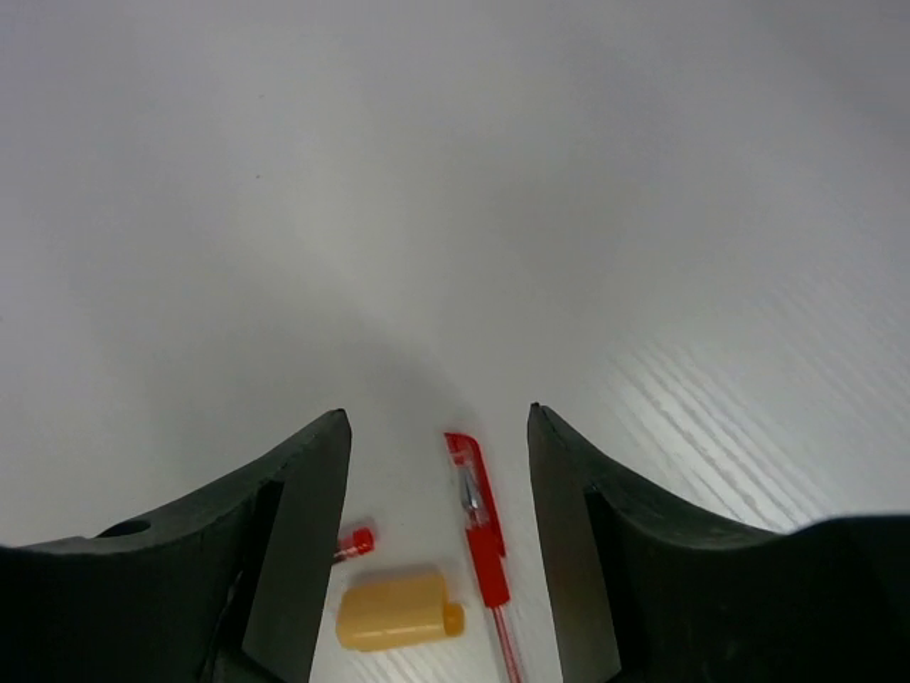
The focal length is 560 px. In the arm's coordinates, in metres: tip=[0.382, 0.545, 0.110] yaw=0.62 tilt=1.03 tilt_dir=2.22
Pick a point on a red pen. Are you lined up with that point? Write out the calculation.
Red pen: at (475, 494)
Where the gripper would land if lowered straight down: (456, 423)
Gap right in the picture ≈ 0.007 m
Gap up in the picture ≈ -0.027 m
Picture right, in the arm's axes = (cos(yaw), sin(yaw)) = (cos(0.62), sin(0.62)) = (0.814, 0.581)
Picture up, in the arm's axes = (-sin(yaw), cos(yaw)) = (-0.581, 0.814)
Move = gap right · picture right + gap up · picture up = 0.007 · (0.814, 0.581) + (-0.027) · (-0.581, 0.814) = (0.021, -0.018) m
Target = tip + move = (0.382, 0.545) + (0.021, -0.018) = (0.403, 0.527) m
Distance to move = √(0.021² + (-0.018)²) = 0.028 m
Lined up (within 0.02 m)? 0.028 ≥ 0.02, so no
